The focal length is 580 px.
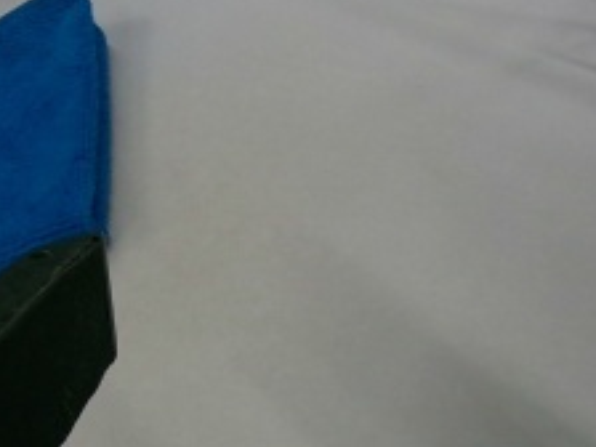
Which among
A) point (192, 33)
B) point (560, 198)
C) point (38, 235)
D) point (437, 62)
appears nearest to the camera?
point (560, 198)

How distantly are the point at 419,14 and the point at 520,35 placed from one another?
45 millimetres

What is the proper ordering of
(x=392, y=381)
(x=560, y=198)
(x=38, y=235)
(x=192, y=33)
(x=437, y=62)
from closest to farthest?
(x=392, y=381) < (x=560, y=198) < (x=38, y=235) < (x=437, y=62) < (x=192, y=33)

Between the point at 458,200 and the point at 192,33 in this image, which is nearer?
the point at 458,200

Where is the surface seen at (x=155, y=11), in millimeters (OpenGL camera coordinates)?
(-73, 109, -297)

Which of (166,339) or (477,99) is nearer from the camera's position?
(166,339)

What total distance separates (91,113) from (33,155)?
0.088 feet

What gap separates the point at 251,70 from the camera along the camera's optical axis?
0.810 feet

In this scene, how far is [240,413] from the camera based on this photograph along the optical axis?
0.154 meters

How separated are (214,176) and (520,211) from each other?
0.348ft

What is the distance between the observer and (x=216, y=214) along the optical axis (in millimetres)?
200

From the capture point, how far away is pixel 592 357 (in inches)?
5.57

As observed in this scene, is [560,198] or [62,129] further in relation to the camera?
[62,129]

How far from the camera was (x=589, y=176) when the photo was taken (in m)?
0.174

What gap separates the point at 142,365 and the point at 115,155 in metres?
0.097

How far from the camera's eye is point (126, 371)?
0.559 ft

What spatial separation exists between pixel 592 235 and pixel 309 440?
0.318ft

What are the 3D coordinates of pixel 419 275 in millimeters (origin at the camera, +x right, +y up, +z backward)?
(35, -15, -167)

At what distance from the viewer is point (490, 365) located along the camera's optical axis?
0.480 feet

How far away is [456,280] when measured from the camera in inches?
6.42

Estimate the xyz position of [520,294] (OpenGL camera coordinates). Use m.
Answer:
(0.061, -0.019, -0.156)

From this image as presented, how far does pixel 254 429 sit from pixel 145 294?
0.197ft

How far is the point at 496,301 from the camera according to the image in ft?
0.512
